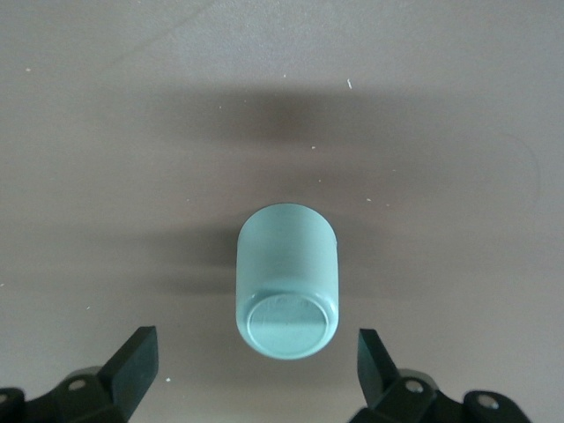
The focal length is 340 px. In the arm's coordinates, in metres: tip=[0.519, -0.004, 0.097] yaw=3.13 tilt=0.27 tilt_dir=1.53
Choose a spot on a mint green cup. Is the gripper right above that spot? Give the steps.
Mint green cup: at (287, 277)
Going straight down, the gripper lands at: (263, 316)
Offset right in the image ≈ 0.013 m
Offset up in the image ≈ 0.019 m
Image right, in the arm's axes = (cos(yaw), sin(yaw)) = (cos(3.13), sin(3.13)) = (-1.000, 0.012)
Image up, in the arm's axes = (-sin(yaw), cos(yaw)) = (-0.012, -1.000)
Move = offset right × image right + offset up × image up = 0.013 × (-1.000, 0.012) + 0.019 × (-0.012, -1.000) = (-0.013, -0.019) m
New position = tip + move = (0.519, -0.004) + (-0.013, -0.019) = (0.506, -0.023) m
Distance to move = √((-0.013)² + (-0.019)²) = 0.023 m
Lined up (within 0.02 m)? 0.023 ≥ 0.02, so no
